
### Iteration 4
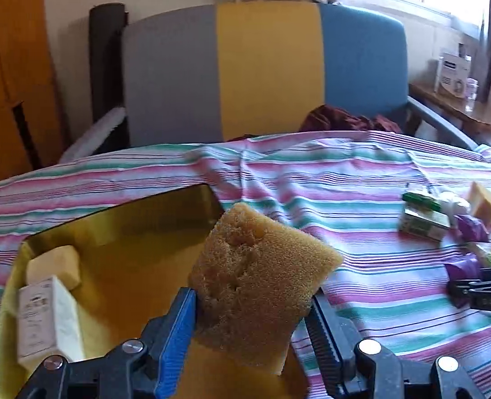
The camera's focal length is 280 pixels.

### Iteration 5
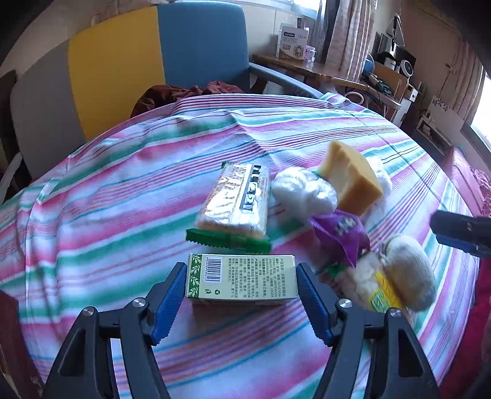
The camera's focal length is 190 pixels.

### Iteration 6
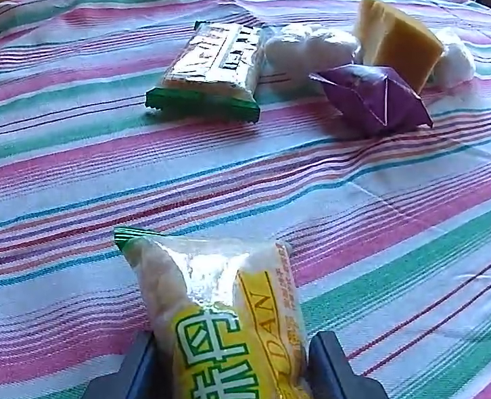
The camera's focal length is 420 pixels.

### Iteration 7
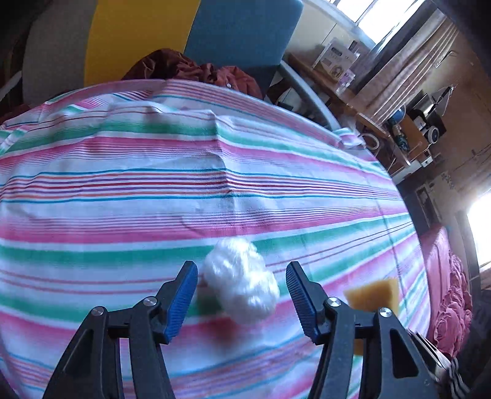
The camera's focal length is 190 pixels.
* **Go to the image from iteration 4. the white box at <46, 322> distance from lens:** 19 cm.
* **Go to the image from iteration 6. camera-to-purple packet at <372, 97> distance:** 21 cm.
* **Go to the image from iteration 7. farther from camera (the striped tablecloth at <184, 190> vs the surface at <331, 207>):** The surface at <331, 207>.
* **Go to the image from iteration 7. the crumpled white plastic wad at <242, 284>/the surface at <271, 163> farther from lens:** The surface at <271, 163>.
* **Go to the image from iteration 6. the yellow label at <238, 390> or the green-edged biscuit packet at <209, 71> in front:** The yellow label.
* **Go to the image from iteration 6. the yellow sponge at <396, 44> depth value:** 24 cm.
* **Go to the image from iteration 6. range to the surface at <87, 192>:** 17 cm.
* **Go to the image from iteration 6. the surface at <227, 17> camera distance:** 33 cm.
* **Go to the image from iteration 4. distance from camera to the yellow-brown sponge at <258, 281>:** 10 cm.
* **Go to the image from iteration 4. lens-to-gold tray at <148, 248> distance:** 33 cm.
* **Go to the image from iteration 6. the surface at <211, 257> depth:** 11 cm.
